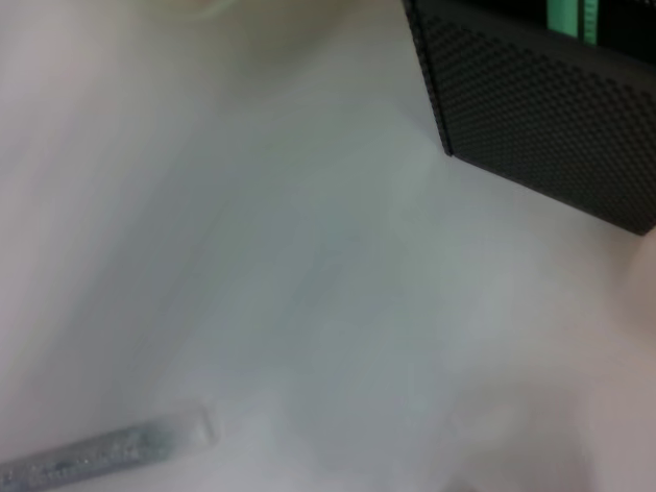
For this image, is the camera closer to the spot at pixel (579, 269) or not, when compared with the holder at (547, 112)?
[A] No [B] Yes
A
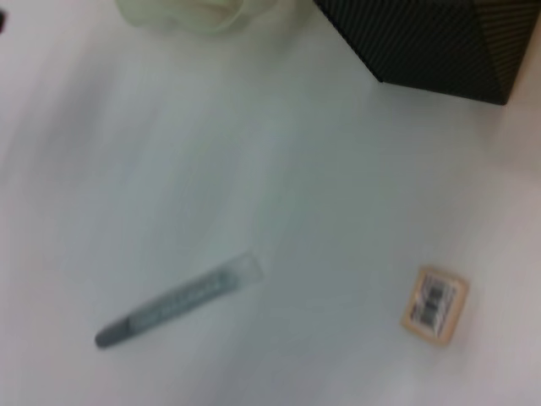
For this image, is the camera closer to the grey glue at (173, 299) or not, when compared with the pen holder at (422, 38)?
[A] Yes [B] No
B
